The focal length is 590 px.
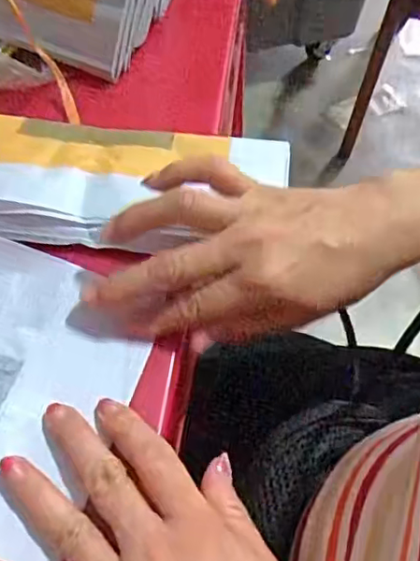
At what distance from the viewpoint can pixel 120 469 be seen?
0.899ft

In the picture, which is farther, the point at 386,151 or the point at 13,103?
the point at 386,151

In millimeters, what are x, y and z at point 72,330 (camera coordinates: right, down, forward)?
(-77, 28, 328)

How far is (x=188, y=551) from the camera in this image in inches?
9.53

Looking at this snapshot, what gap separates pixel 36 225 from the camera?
354 mm

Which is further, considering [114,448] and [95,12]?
[95,12]

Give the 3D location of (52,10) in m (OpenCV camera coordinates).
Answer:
(-0.114, -0.196, 0.416)

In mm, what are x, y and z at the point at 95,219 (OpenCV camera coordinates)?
(-70, -38, 356)

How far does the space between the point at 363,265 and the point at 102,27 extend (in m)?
0.257

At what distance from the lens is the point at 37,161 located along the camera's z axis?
1.213ft

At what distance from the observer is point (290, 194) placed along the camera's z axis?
324 millimetres

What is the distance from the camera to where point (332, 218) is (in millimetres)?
312

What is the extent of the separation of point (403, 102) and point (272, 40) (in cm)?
29.2

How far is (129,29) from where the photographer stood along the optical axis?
429mm

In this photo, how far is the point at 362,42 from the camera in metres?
1.232

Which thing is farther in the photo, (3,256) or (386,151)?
(386,151)

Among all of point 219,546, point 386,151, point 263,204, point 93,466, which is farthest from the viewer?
point 386,151

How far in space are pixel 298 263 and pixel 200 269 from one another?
1.97 inches

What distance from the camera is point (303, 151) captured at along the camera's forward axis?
3.680 feet

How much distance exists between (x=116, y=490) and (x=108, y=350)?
8.5 cm

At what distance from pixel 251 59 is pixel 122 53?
77.6 centimetres

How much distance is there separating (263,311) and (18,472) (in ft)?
0.469

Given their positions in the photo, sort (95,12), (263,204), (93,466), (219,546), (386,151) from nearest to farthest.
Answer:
(219,546)
(93,466)
(263,204)
(95,12)
(386,151)
